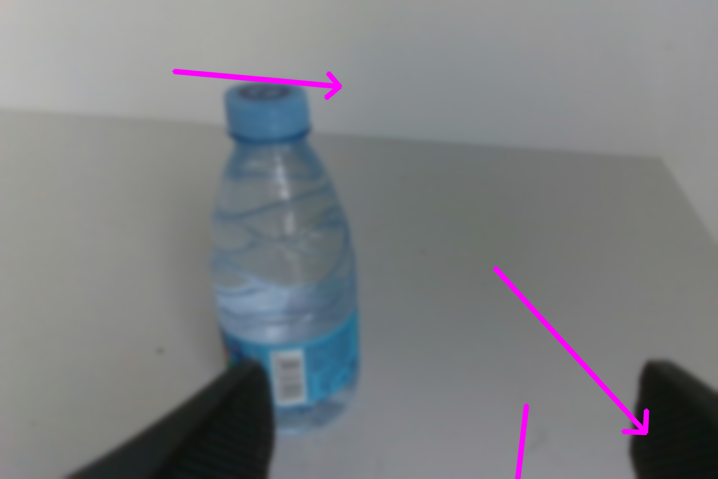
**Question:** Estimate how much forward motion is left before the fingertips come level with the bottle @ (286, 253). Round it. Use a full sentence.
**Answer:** For the fingertips to be even with the bottle @ (286, 253), the arm must advance 13 centimetres.

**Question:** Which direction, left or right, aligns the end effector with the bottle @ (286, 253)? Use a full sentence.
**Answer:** Relative to the gripper, the bottle @ (286, 253) is on the left.

